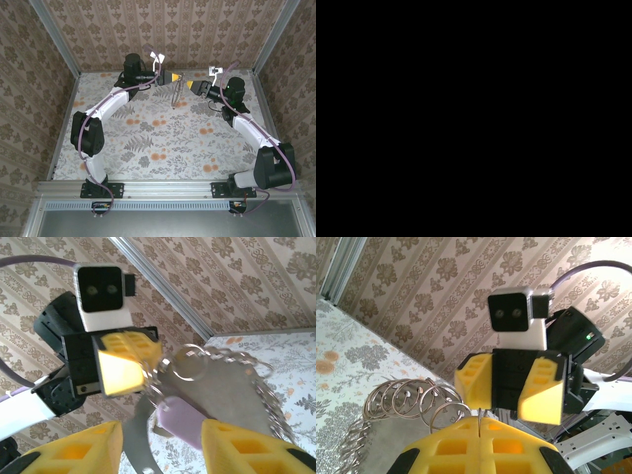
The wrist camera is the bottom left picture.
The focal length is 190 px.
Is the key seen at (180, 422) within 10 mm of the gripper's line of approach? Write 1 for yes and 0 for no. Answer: 0
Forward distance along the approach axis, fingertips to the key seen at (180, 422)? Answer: That'd be 2.4 cm.
